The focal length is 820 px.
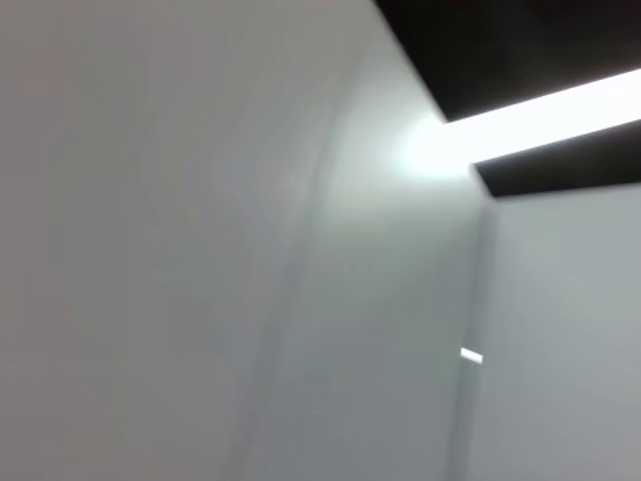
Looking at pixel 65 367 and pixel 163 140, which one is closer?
pixel 65 367

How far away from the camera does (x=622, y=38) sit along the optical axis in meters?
2.06

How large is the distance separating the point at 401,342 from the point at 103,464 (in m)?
0.47

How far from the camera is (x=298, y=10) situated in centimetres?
79.9

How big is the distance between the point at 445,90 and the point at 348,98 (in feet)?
5.52

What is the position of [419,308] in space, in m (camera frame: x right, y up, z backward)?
(0.117, -0.081, -0.983)

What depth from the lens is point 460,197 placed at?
1.13m

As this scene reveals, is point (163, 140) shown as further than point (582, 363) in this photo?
No

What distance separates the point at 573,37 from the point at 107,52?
1781mm

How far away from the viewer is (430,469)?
0.92 metres

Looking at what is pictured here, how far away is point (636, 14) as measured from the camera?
1.99m

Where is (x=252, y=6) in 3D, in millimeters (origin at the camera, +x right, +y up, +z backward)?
(-60, 206, -729)

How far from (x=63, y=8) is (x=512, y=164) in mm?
2405

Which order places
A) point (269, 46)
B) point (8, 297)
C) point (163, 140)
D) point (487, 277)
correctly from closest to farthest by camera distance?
point (8, 297) < point (163, 140) < point (269, 46) < point (487, 277)

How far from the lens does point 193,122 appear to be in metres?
0.64

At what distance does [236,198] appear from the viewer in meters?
0.68

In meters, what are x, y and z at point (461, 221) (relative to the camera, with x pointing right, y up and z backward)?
(0.190, 0.026, -1.123)

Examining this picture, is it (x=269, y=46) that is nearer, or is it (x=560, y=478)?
(x=269, y=46)

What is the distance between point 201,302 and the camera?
2.053 feet

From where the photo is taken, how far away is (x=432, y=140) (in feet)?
3.52

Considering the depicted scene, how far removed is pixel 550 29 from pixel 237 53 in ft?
5.30

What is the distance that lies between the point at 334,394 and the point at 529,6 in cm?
157.9

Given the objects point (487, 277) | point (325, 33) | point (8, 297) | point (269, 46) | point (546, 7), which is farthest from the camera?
point (546, 7)
